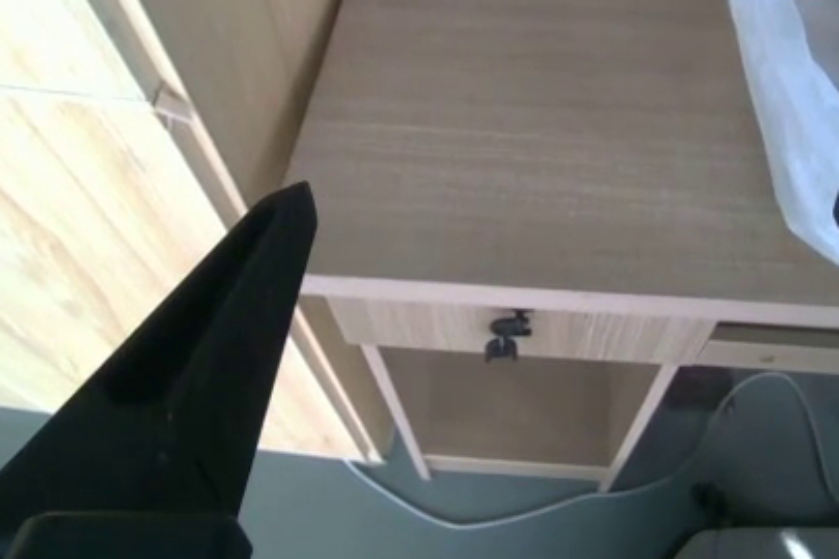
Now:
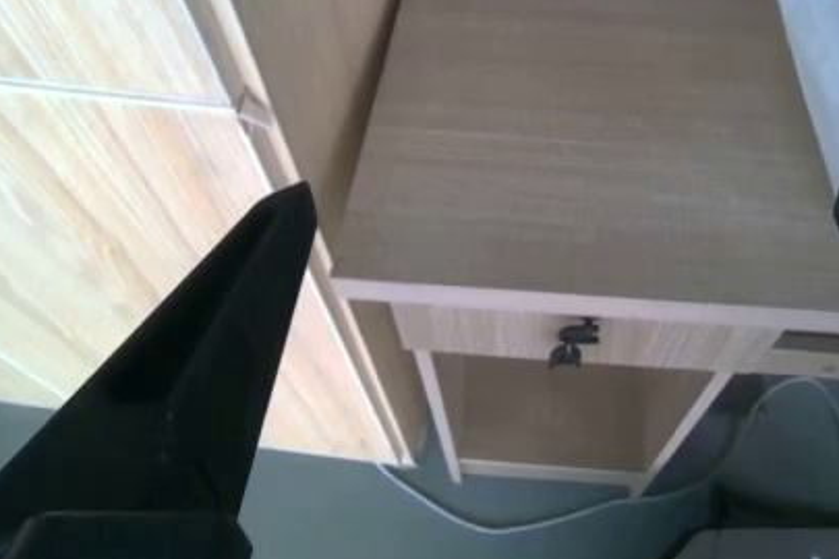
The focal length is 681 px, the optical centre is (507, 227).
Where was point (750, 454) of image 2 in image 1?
[718, 448]
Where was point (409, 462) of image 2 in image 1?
[376, 459]
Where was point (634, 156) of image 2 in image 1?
[570, 149]
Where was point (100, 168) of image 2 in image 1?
[27, 164]
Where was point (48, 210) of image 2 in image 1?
out of view
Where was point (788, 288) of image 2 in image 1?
[716, 280]
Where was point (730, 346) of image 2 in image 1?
[667, 338]
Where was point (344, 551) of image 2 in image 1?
[312, 549]
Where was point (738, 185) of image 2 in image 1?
[673, 177]
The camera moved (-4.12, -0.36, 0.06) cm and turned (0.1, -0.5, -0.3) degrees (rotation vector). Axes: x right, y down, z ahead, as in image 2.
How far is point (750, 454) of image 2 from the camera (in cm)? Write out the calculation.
In image 1: (718, 448)
Lens distortion: small
Without the rotation = (718, 448) rotated by (-0.1, 0.5, 0.3) degrees = (723, 451)
Shift in x = 723 - 750 = -27 px
Pixels from centre = 723 - 507 = 216 px
Depth = (focal length × move right - pixels from centre × move ahead) / shift = (681 × (-4.12) - 216 × 0.06) / (-27) = (-2805.72 - 12.96) / (-27) = -2818.68 / (-27) = 104.4 cm
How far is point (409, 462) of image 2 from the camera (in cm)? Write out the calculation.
In image 1: (376, 459)
Lens distortion: small
Without the rotation = (376, 459) rotated by (-0.1, 0.5, 0.3) degrees = (381, 459)
Shift in x = 381 - 409 = -28 px
Pixels from centre = 381 - 507 = -126 px
Depth = (focal length × move right - pixels from centre × move ahead) / shift = (681 × (-4.12) - (-126) × 0.06) / (-28) = (-2805.72 - (-7.56)) / (-28) = -2798.16 / (-28) = 99.9 cm
